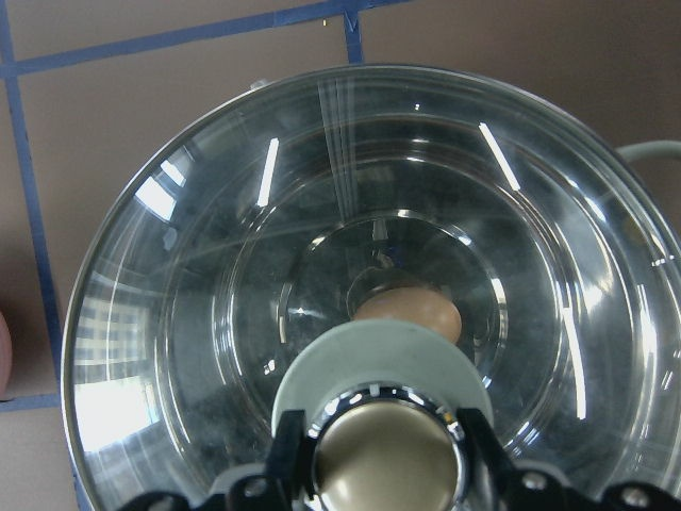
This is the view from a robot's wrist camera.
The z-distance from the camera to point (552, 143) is 188 millimeters.
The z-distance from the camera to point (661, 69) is 304 millimeters.
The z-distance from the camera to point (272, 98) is 195 millimeters.
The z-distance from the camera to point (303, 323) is 290 millimeters.
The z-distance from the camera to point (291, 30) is 324 millimeters.
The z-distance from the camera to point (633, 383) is 202 millimeters.
